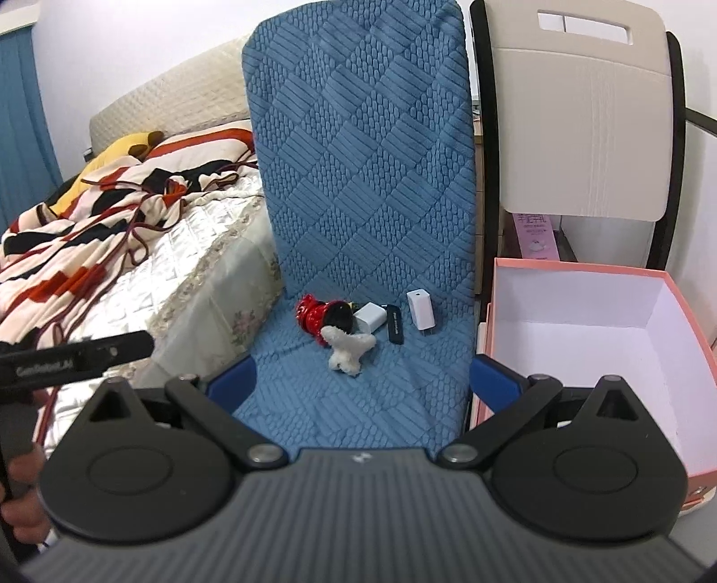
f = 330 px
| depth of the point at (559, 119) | 35.9cm |
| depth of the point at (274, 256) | 64.8cm |
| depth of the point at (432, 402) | 42.0cm |
